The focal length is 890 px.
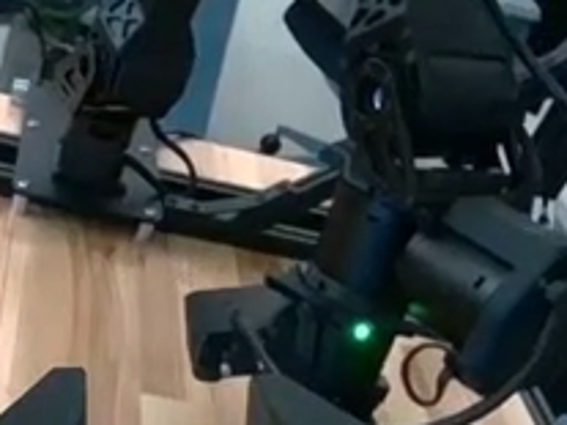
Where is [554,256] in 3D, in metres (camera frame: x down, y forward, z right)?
(0.020, 0.415, 0.113)

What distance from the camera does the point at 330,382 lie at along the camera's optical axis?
49.1cm

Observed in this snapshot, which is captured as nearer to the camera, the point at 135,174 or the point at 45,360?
the point at 45,360

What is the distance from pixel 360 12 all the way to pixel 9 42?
7.979 ft

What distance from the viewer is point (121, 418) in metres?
0.560

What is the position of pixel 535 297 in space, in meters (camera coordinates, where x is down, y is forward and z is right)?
(0.038, 0.414, 0.106)

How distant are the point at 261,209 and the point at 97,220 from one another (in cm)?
14.2

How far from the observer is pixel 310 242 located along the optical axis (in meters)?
0.800

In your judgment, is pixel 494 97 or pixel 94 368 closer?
pixel 494 97

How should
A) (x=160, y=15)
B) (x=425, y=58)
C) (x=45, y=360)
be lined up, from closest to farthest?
(x=425, y=58), (x=45, y=360), (x=160, y=15)

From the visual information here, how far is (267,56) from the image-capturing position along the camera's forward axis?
326.9 cm

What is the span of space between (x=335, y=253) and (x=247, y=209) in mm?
309

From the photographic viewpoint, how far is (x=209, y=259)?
0.755 metres

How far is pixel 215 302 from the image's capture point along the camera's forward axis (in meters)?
0.493

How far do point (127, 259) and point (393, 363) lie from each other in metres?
0.222

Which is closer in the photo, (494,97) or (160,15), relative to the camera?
(494,97)

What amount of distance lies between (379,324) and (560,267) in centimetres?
9.7

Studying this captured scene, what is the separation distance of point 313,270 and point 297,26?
2.143 meters

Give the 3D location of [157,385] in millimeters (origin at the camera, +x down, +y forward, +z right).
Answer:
(118, 598, -87)

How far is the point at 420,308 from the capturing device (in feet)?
1.459

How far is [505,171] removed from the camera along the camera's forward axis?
472 mm

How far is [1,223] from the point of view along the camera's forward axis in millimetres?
685

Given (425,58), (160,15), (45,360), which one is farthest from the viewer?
(160,15)
